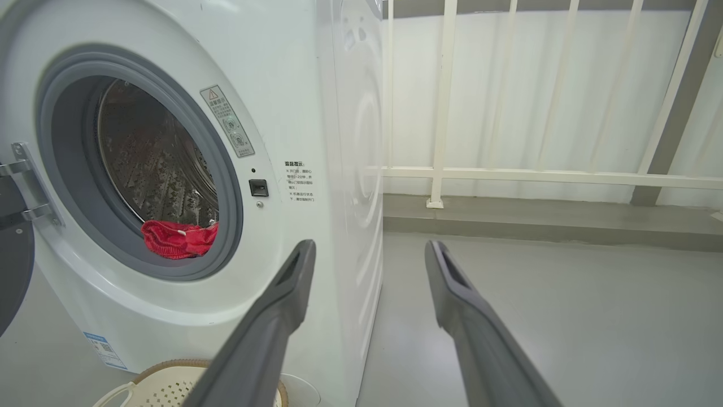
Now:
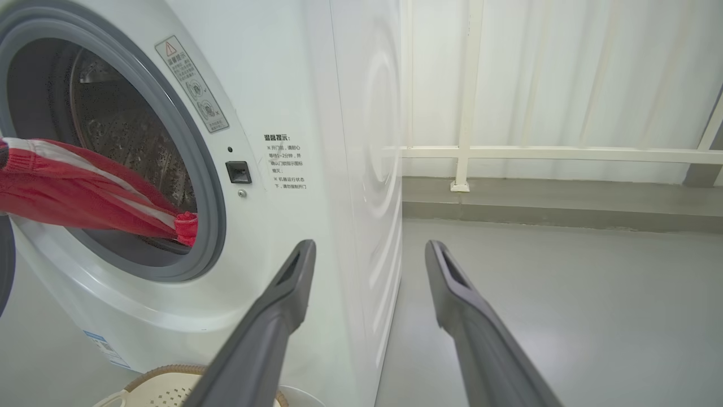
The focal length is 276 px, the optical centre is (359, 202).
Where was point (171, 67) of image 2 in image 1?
[212, 107]
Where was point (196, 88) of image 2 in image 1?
[231, 124]
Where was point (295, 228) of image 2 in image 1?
[302, 232]
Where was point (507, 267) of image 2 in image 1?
[476, 275]
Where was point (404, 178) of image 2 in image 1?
[385, 195]
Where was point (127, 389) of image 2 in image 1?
[134, 381]
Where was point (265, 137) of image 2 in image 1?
[286, 163]
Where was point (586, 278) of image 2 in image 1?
[543, 285]
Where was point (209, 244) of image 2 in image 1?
[225, 246]
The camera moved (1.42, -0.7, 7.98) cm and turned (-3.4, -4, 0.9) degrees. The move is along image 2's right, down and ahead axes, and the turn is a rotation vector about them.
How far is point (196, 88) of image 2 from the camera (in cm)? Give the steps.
In image 1: (231, 124)
Lens distortion: small
Corrected for the turn = (231, 124) rotated by (3.4, 4, -0.9) degrees = (250, 110)
Parallax in x = 250 − 196 = 54 px
Pixels from centre = 250 − 359 = -109 px
Depth = (focal length × move right − pixels from centre × move ahead) ÷ parallax = (276 × 1.42 − (-109) × 7.98) ÷ 54 = (391.92 − (-869.82)) ÷ 54 = 1261.74 ÷ 54 = 23.4 cm
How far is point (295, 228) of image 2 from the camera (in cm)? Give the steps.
In image 1: (302, 232)
Lens distortion: small
Corrected for the turn = (302, 232) rotated by (3.4, 4, -0.9) degrees = (322, 216)
Parallax in x = 322 − 295 = 27 px
Pixels from centre = 322 − 359 = -37 px
Depth = (focal length × move right − pixels from centre × move ahead) ÷ parallax = (276 × 1.42 − (-37) × 7.98) ÷ 27 = (391.92 − (-295.26)) ÷ 27 = 687.18 ÷ 27 = 25.5 cm
